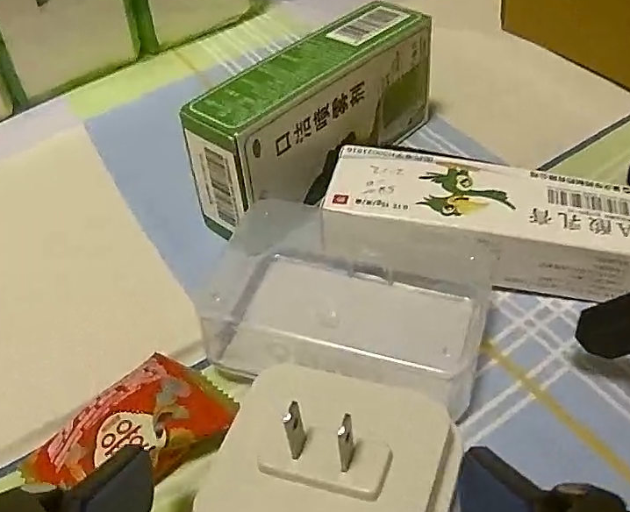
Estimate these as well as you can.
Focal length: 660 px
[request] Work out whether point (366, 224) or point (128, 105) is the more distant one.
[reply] Point (128, 105)
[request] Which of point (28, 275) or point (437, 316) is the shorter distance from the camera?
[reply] Point (437, 316)
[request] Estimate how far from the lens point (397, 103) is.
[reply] 0.277 m
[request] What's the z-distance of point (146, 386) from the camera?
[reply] 0.195 m
